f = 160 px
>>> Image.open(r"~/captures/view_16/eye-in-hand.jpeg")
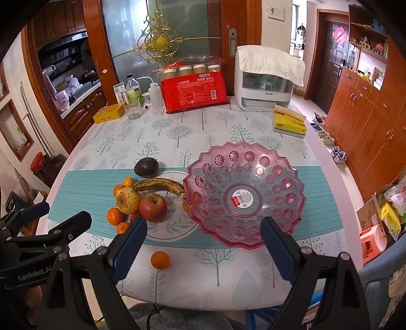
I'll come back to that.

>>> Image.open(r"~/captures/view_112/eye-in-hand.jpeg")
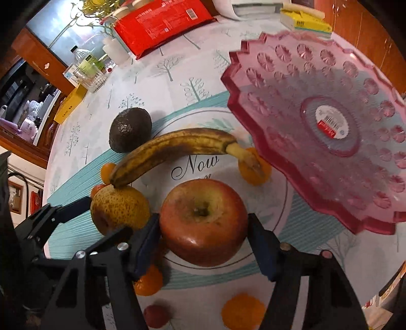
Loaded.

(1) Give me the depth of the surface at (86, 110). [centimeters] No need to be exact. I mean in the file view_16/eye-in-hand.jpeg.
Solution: 128 cm
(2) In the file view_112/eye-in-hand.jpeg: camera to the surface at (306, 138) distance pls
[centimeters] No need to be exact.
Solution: 14 cm
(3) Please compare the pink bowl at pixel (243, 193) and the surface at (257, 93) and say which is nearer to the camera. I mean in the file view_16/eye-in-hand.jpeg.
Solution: the pink bowl at pixel (243, 193)
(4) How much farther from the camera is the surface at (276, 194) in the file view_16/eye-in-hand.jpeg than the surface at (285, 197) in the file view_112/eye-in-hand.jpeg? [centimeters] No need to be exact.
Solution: 21 cm
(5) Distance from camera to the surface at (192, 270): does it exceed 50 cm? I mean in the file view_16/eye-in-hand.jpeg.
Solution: no
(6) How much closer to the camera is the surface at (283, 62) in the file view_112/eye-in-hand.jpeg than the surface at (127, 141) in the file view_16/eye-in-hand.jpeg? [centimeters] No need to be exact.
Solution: 40 cm
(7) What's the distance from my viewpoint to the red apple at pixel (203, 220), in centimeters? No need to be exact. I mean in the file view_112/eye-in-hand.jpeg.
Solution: 9 cm
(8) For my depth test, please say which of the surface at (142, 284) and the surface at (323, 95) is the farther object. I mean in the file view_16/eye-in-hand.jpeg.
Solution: the surface at (323, 95)
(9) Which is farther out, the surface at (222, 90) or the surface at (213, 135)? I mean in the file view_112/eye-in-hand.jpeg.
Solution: the surface at (222, 90)
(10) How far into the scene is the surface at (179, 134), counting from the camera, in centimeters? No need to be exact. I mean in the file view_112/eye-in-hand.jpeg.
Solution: 16 cm
